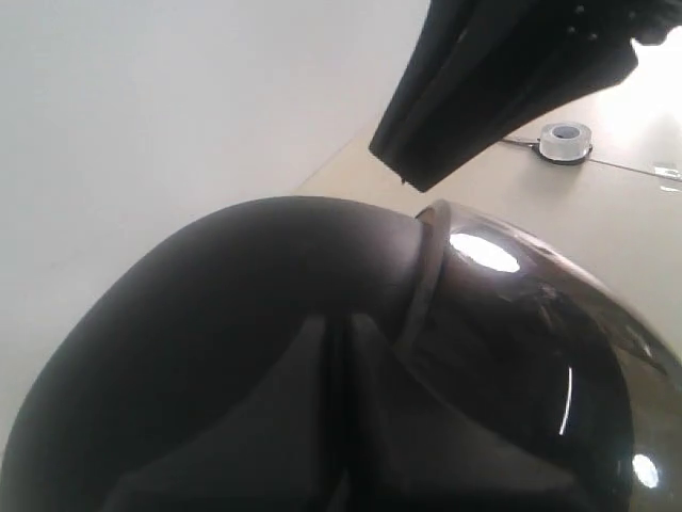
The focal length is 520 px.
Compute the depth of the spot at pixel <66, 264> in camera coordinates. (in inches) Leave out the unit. 22.1
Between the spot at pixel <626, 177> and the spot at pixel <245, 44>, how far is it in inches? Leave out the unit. 21.8
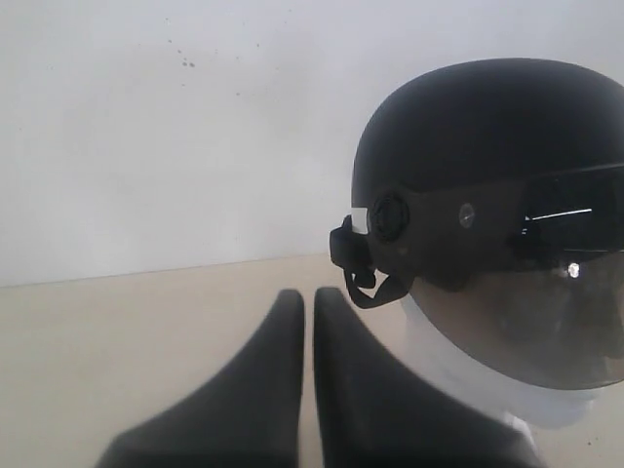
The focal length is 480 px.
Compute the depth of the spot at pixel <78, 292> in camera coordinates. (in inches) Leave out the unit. 28.1
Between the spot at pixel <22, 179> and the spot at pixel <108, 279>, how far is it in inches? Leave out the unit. 7.5
